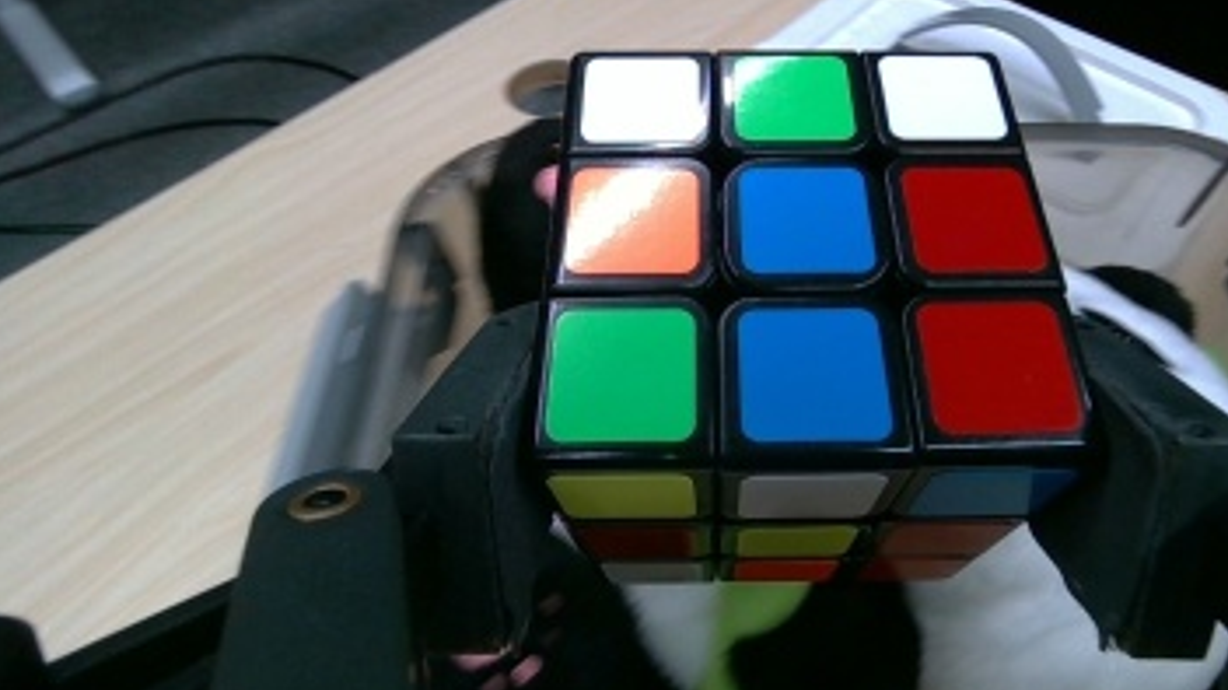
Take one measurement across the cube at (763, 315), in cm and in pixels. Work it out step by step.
Actual span ≈ 5.8 cm
Edges: (544, 315), (1068, 315)
Span in the image = 1068 - 544 = 524 px
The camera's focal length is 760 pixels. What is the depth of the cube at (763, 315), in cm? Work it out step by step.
Distance = focal length * actual span / span in the image = 760 * 5.8 / 524 = 8.4 cm
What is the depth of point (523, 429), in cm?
7.9
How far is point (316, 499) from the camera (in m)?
0.07
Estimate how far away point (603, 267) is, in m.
0.09
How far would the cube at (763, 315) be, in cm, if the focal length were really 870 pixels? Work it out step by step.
Distance = focal length * actual span / span in the image = 870 * 5.8 / 524 = 9.6 cm
